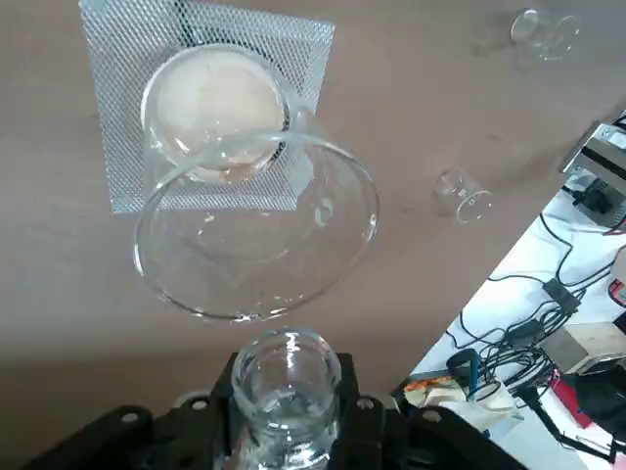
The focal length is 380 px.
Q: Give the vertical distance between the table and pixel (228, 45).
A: about 13.6 cm
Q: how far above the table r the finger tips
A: about 27.6 cm
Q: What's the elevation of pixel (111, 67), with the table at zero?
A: about 13.3 cm
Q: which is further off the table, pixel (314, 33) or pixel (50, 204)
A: pixel (314, 33)
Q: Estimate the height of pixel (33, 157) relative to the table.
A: about 0.0 cm
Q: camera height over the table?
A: about 35.3 cm
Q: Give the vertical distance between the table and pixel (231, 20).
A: about 13.3 cm
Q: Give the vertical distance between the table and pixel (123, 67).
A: about 13.4 cm
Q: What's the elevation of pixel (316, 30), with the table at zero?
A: about 13.3 cm
